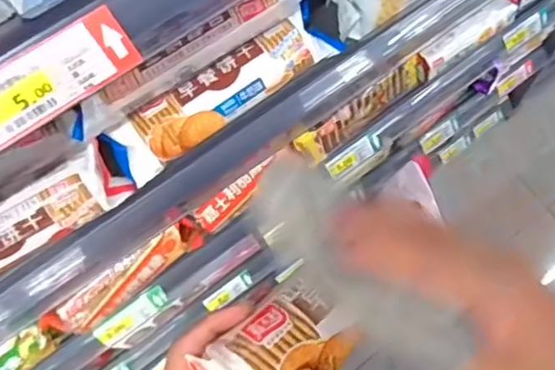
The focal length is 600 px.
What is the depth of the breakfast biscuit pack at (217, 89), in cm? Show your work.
Edges: (116, 165), (311, 33)
Actual size: about 21.4 cm
Apparent size = sqrt((311 - 116)^2 + (165 - 33)^2) = 235 px
Distance = focal length * actual size / apparent size = 600 * 21.4 / 235 = 54.6 cm
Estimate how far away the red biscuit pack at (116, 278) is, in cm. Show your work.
Edges: (55, 331), (201, 229)
Actual size: about 21.5 cm
Apparent size = sqrt((201 - 55)^2 + (331 - 229)^2) = 178 px
Distance = focal length * actual size / apparent size = 600 * 21.5 / 178 = 72.5 cm
